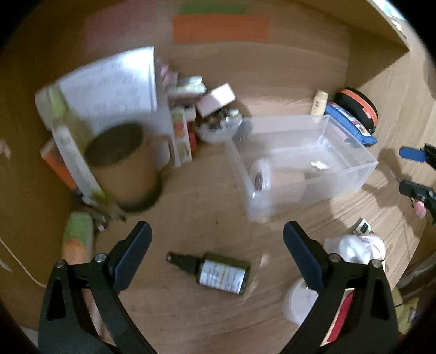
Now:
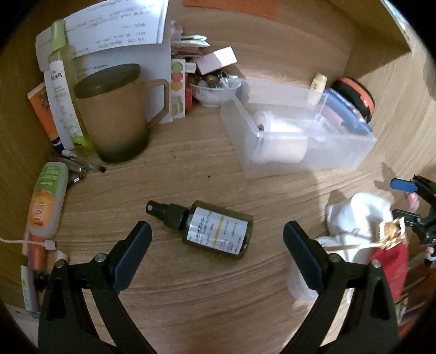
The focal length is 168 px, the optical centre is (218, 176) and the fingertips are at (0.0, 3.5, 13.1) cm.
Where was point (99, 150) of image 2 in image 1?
[117, 202]
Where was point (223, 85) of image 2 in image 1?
[223, 128]
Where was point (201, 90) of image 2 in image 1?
[204, 133]
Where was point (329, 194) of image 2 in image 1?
[329, 225]
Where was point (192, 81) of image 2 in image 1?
[195, 124]
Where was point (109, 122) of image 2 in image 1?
[122, 182]
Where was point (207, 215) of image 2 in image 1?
[213, 265]
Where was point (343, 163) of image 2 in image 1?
[344, 190]
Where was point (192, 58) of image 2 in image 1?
[191, 104]
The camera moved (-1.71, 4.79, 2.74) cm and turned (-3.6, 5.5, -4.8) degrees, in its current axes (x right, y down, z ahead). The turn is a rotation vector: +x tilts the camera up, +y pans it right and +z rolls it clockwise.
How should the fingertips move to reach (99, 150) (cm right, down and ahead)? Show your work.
Same point in image 1: (117, 202)
Lens distortion: too large to triangulate
Depth ≈ 17.8 cm
Right of the camera ≈ -15.6 cm
Down from the camera ≈ -3.5 cm
Offset = (right, down, depth) - fingertips = (-15.6, -3.5, 17.8) - (0.0, 3.5, 13.1) = (-15.6, -7.0, 4.7) cm
Between the fingers? no
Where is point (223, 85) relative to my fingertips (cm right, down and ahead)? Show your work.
Same point in image 1: (223, 128)
Lens distortion: too large to triangulate
Depth ≈ 22.6 cm
Right of the camera ≈ 0.8 cm
Down from the camera ≈ -13.7 cm
Offset = (right, down, depth) - fingertips = (0.8, -13.7, 22.6) - (0.0, 3.5, 13.1) = (0.8, -17.2, 9.5) cm
Between the fingers? no
